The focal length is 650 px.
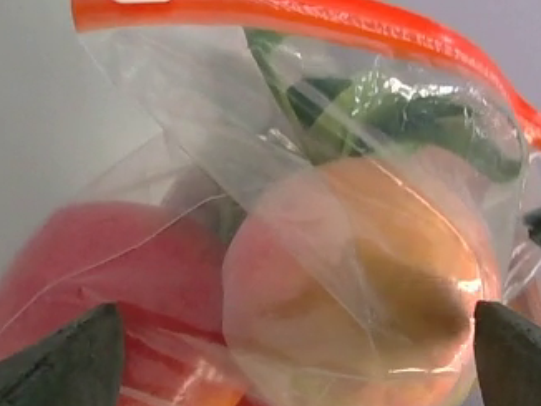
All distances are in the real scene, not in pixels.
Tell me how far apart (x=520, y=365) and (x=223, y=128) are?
82 mm

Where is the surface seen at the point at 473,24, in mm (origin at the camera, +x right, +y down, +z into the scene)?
(255, -224, 806)

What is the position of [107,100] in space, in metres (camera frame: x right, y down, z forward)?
(-0.089, -0.056, 0.363)

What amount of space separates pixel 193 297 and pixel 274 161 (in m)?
0.038

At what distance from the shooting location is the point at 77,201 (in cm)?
31.3

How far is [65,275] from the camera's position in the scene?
0.162 metres

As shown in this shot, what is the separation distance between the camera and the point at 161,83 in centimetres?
14.4

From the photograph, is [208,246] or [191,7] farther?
[208,246]

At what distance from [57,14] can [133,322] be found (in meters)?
0.244

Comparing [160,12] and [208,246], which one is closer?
[160,12]

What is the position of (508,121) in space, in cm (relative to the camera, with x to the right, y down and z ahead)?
(6.8, -2.3, 18.2)

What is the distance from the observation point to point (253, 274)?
152 millimetres

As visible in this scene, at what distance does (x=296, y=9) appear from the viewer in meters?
0.143

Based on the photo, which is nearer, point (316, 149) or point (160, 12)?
point (160, 12)

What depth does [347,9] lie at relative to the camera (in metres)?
0.149

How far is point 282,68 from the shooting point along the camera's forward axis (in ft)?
0.495

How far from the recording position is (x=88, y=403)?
125mm

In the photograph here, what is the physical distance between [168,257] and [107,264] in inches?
0.60

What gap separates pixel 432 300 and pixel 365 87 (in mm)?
54

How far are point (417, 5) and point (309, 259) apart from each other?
29.84 inches

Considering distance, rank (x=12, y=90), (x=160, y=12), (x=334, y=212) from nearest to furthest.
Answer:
(x=160, y=12) < (x=334, y=212) < (x=12, y=90)

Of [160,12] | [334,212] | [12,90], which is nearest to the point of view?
[160,12]

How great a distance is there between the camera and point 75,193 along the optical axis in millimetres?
314
